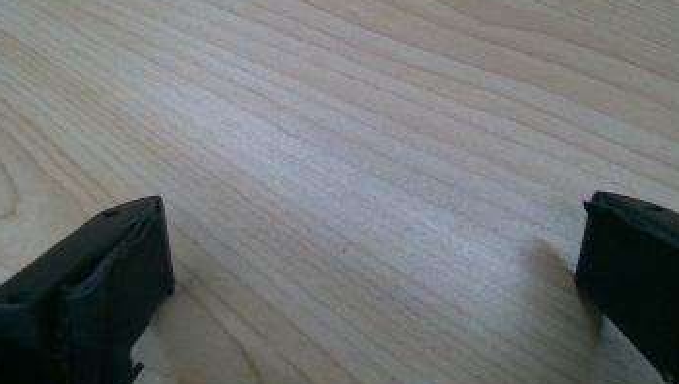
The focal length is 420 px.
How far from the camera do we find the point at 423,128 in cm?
11.8

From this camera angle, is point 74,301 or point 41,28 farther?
point 41,28

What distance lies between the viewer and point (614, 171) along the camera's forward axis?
11.3cm

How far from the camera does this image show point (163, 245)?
80 millimetres

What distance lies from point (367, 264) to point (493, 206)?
3.6 cm

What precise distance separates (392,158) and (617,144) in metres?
0.06

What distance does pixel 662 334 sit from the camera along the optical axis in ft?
0.23

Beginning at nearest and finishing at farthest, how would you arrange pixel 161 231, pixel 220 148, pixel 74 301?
pixel 74 301 → pixel 161 231 → pixel 220 148

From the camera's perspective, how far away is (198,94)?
12.1 cm

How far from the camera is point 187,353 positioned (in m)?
0.09

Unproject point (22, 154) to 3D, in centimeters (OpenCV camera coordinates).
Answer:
(-8.6, -1.0, 11.3)

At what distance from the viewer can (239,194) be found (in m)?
0.11

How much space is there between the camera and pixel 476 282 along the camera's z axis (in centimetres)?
10.1

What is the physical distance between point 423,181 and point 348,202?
0.068ft

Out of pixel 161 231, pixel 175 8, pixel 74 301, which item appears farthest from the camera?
pixel 175 8

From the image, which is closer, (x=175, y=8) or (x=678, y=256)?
(x=678, y=256)

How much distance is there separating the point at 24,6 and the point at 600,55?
0.19 metres

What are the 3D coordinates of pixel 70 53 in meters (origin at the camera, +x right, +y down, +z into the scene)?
(-0.083, -0.043, 0.127)

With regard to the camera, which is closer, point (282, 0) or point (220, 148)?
point (220, 148)

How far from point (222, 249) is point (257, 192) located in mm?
17

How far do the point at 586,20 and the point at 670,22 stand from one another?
27mm

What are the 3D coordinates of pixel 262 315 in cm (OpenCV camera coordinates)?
(-1.7, 2.8, 9.7)

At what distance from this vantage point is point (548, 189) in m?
0.11
